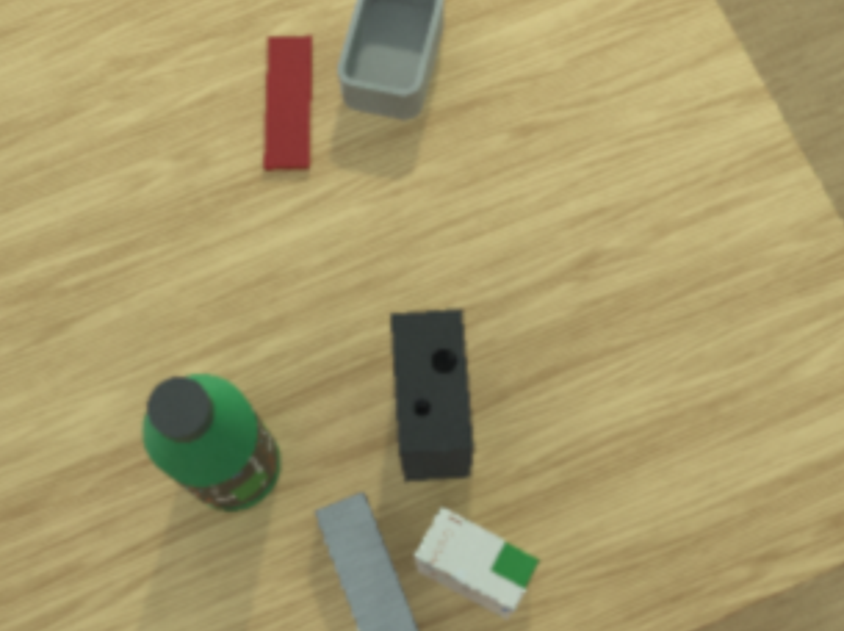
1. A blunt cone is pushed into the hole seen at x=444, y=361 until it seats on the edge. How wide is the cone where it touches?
1.4 cm.
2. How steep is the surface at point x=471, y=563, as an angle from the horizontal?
1 deg.
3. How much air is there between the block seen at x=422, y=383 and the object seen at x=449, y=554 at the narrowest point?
2.8 cm.
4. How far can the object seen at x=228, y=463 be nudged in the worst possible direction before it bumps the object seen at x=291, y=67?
16.5 cm.
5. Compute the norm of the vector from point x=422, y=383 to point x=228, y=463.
11.0 cm.
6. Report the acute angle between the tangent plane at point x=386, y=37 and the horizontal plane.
0 deg.
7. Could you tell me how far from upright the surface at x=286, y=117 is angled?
90 deg.
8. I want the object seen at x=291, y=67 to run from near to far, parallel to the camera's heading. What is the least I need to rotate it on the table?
3 deg.
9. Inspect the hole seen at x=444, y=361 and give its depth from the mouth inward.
1.7 cm.
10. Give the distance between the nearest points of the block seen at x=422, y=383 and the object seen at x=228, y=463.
7.3 cm.
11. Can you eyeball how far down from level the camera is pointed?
70 deg.
